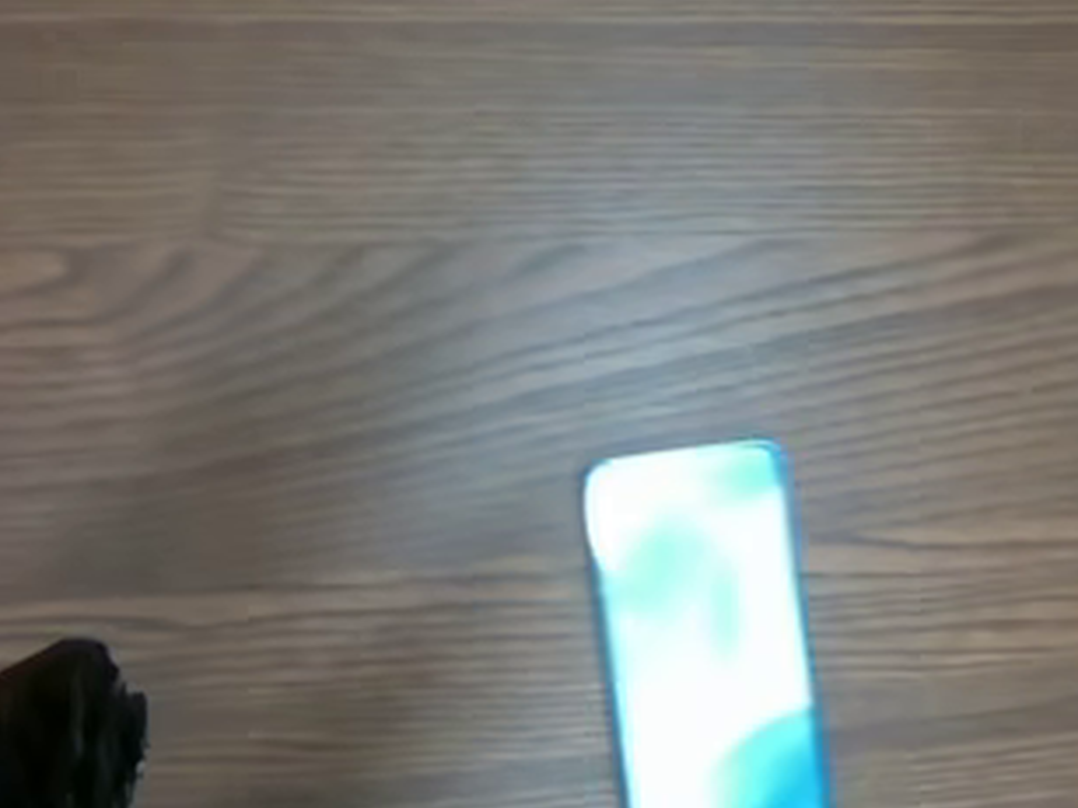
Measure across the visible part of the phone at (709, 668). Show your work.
True size: about 7.4 cm
Edges: (610, 682), (807, 655)
Size in the image = sqrt((807 - 610)^2 + (682 - 655)^2) = 199 px
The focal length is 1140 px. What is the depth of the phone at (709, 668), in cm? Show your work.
Distance from the camera = focal length * true size / size in the image = 1140 * 7.4 / 199 = 42.4 cm
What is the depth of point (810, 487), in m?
0.45
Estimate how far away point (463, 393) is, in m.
0.43
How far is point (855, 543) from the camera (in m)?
0.45
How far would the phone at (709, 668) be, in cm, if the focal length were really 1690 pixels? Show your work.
Distance from the camera = focal length * true size / size in the image = 1690 * 7.4 / 199 = 62.8 cm
